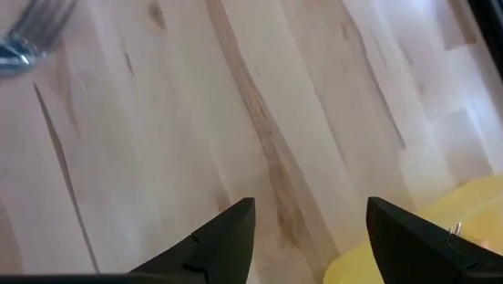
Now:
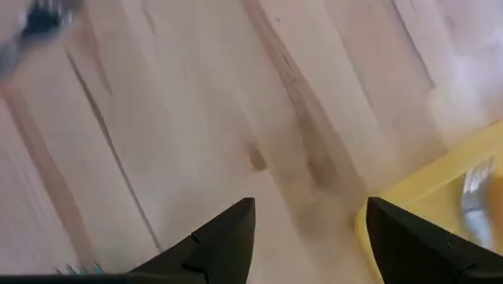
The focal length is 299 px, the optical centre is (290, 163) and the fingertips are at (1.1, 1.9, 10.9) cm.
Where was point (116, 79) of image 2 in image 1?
[85, 117]
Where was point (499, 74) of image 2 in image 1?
[465, 139]
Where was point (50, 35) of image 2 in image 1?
[20, 63]
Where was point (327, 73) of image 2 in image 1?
[302, 127]
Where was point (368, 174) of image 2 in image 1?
[338, 234]
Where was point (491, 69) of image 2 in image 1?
[457, 134]
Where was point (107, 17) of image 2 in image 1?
[87, 58]
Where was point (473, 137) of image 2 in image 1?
[441, 198]
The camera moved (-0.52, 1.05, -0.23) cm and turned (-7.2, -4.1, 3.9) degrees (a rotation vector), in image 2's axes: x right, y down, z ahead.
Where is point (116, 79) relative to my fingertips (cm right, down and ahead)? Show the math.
Same point in image 1: (85, 117)
Lens distortion: small
With the camera's turn undone = (85, 117) rotated by (7.2, 4.1, -3.9) degrees = (107, 94)
Shift in y = 94 - 79 = 15 px
Pixels from centre = 94 - 163 = -69 px
Depth = (focal length × move down - pixels from centre × move ahead) / shift = (299 × 1.05 - (-69) × (-0.23)) / 15 = (313.95 - 15.87) / 15 = 298.08 / 15 = 19.9 cm
Right of the camera ≈ -11.8 cm
Down from the camera ≈ -5.6 cm
From the fingertips = (right, down, depth) - fingertips = (-11.8, -5.6, 19.9) - (1.1, 1.9, 10.9) = (-12.9, -7.5, 9.0) cm
Between the fingers? no
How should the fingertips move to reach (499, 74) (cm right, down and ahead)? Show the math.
Same point in image 1: (465, 139)
Lens distortion: small, but the shift is too small to rely on once the turn is undone
Depth by eye ≈ 24.4 cm
Right of the camera ≈ 17.3 cm
Down from the camera ≈ -7.4 cm
From the fingertips = (right, down, depth) - fingertips = (17.3, -7.4, 24.4) - (1.1, 1.9, 10.9) = (16.2, -9.3, 13.5) cm
Between the fingers? no
